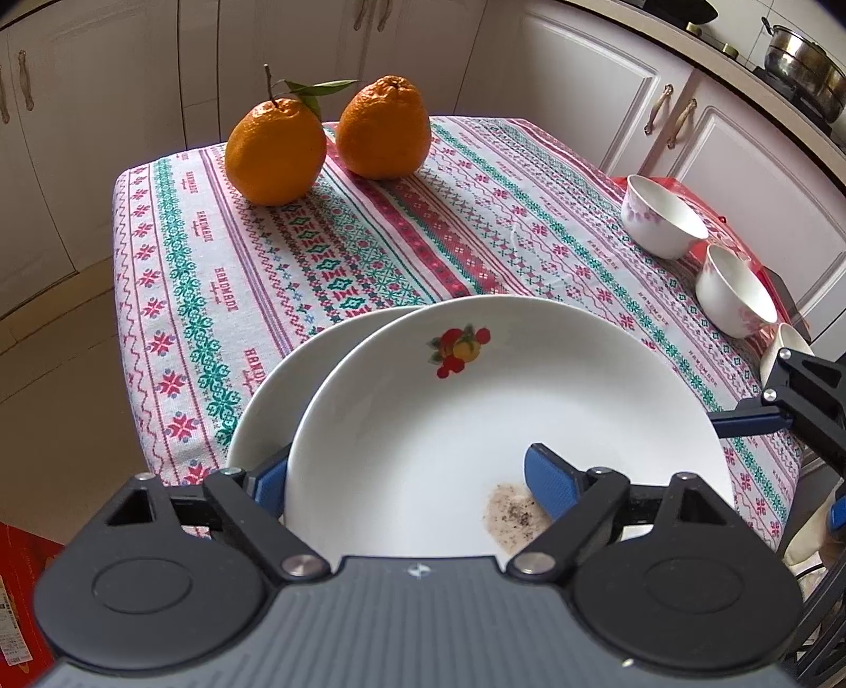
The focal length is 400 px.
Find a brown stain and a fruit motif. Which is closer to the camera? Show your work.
Brown stain: pixel (515, 519), depth ≈ 14.2 cm
Fruit motif: pixel (456, 347), depth ≈ 16.5 cm
Compare the depths: 14.2 < 16.5
Answer: brown stain
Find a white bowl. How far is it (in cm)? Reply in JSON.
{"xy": [659, 220], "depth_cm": 31.7}
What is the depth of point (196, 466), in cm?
15.9
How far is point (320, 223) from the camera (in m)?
0.271
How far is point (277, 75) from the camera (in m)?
0.705
